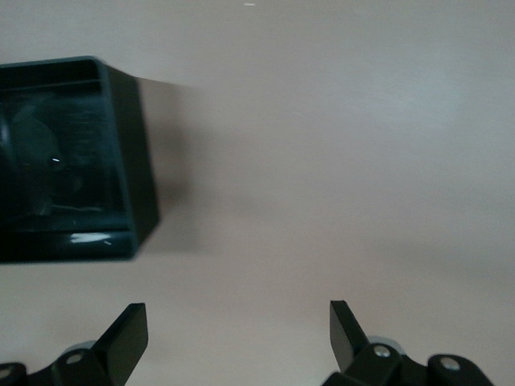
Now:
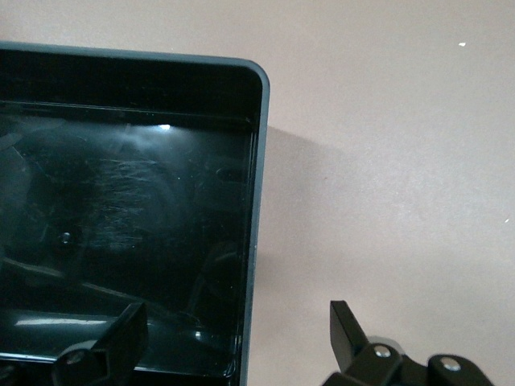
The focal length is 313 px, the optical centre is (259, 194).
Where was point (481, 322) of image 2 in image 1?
[293, 174]
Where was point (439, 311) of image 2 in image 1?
[268, 171]
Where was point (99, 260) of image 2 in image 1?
[77, 169]
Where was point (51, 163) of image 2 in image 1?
[38, 119]
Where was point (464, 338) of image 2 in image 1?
[285, 185]
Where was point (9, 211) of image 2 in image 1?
[25, 149]
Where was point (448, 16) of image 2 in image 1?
out of view
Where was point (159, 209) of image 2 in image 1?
[100, 135]
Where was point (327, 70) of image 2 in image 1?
[173, 35]
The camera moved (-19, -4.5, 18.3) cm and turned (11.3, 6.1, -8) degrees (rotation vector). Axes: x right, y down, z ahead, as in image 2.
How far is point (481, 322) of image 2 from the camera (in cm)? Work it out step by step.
In image 1: (293, 174)
Lens distortion: small
Without the rotation = (293, 174) rotated by (-11.3, -6.1, 8) degrees = (258, 238)
Disparity in x = 258 − 481 = -223 px
Pixels from centre = 258 − 259 = -1 px
Depth = (focal length × move right − pixels from centre × move ahead) / disparity = (313 × (-19) − (-1) × 18.3) / (-223) = (-5947 − (-18.3)) / (-223) = -5928.7 / (-223) = 26.6 cm
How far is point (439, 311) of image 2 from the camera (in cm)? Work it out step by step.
In image 1: (268, 171)
Lens distortion: small
Without the rotation = (268, 171) rotated by (-11.3, -6.1, 8) degrees = (233, 232)
Disparity in x = 233 − 439 = -206 px
Pixels from centre = 233 − 259 = -26 px
Depth = (focal length × move right − pixels from centre × move ahead) / disparity = (313 × (-19) − (-26) × 18.3) / (-206) = (-5947 − (-475.8)) / (-206) = -5471.2 / (-206) = 26.6 cm
